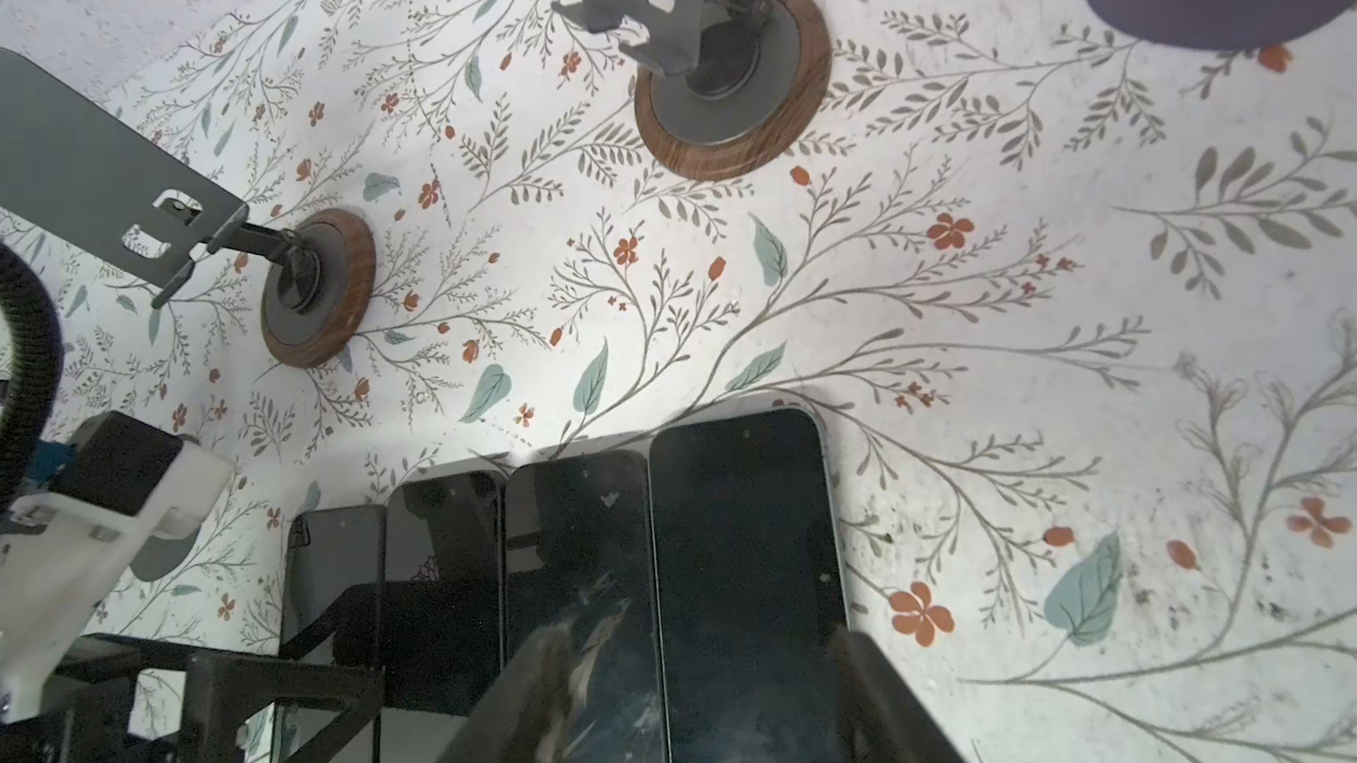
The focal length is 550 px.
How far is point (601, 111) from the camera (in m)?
0.282
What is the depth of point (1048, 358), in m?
0.184
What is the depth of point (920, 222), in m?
0.209
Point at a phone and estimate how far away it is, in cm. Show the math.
Position in the image: (752, 600)
Endpoints: (661, 640), (837, 629)
Apparent size = √((837 − 661)² + (640 − 629)²) = 176 px
Real size ≈ 6.5 cm
Distance = focal length × real size ÷ apparent size = 550 × 6.5 ÷ 176 = 20.3 cm
